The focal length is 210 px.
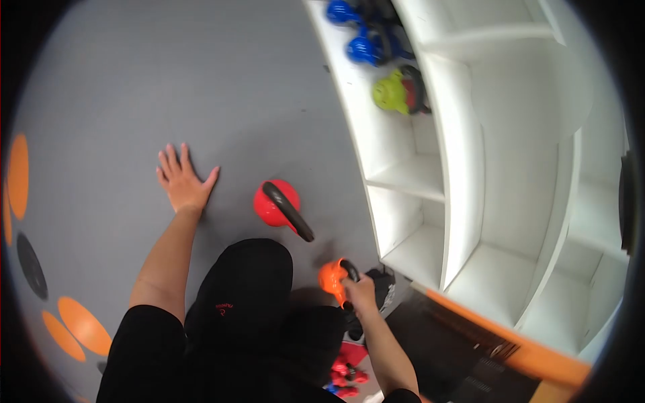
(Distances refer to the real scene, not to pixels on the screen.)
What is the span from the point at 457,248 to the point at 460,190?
187 mm

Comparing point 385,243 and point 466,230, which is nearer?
point 466,230

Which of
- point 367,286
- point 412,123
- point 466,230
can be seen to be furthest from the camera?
point 412,123

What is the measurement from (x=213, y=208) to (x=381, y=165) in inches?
21.95

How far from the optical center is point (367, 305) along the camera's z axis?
1.391 ft

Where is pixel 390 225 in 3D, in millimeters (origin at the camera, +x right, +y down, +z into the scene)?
(277, 90, 778)

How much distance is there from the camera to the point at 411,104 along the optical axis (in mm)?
536

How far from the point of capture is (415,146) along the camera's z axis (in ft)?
2.61

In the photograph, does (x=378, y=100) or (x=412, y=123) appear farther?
(x=412, y=123)

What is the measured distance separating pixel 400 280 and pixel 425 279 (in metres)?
0.44

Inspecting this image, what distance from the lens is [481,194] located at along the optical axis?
563mm

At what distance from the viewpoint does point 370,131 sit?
0.64m

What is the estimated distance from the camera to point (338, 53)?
52.8 centimetres

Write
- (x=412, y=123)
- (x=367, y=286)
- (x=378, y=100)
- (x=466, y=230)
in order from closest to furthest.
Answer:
(x=367, y=286), (x=466, y=230), (x=378, y=100), (x=412, y=123)

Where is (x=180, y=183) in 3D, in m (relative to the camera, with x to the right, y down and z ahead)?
(-0.321, -0.044, 0.397)

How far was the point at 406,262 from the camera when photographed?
75.9 centimetres

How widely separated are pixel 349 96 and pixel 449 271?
2.057 feet

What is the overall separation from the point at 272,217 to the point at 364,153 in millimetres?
371

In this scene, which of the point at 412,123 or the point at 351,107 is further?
the point at 412,123

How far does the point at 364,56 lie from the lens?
1.686ft

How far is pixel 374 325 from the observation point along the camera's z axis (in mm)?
387

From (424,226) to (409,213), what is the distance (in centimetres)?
19.6

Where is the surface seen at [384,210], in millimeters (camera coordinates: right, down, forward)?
(239, 27, 743)
